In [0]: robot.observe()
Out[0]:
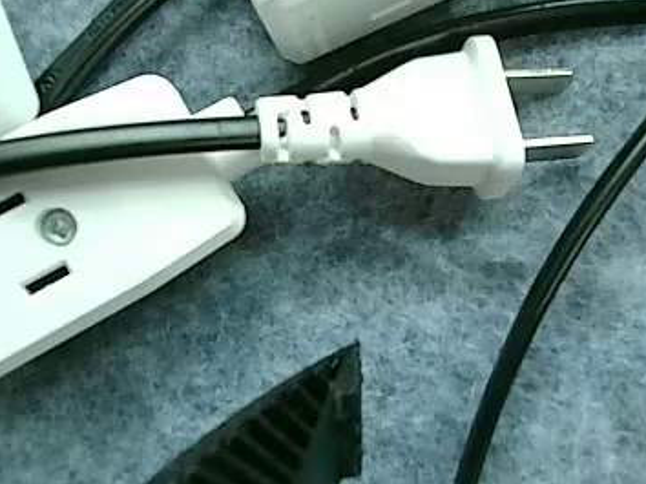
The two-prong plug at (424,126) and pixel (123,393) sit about 0.062 m from each other.
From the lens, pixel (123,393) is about 0.131 m away.
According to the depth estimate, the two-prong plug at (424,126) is 0.115 m from the camera.
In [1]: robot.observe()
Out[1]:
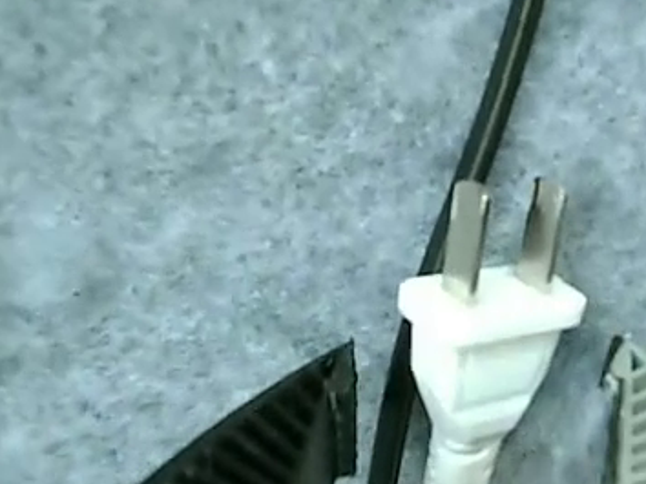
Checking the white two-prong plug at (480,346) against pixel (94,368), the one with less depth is the white two-prong plug at (480,346).
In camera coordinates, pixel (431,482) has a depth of 0.123 m.
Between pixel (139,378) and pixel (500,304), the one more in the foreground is pixel (500,304).
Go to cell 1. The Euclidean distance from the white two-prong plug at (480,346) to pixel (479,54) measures 0.038 m.
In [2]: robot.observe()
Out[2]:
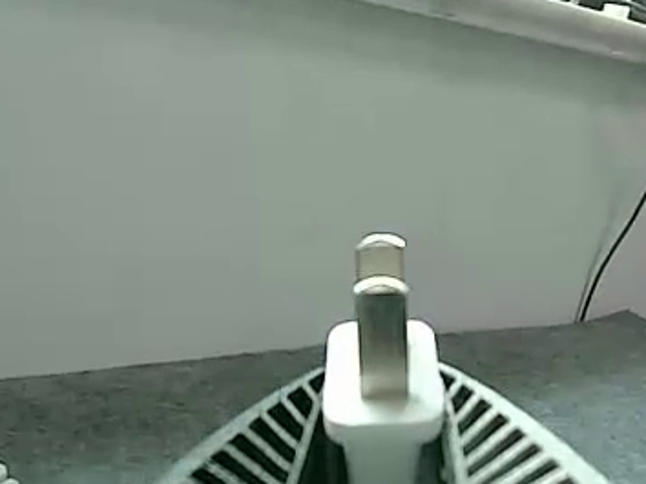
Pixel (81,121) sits 0.458 m from the camera.
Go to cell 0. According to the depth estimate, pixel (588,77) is 0.123 m from the camera.
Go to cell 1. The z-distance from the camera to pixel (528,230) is 0.110 m.
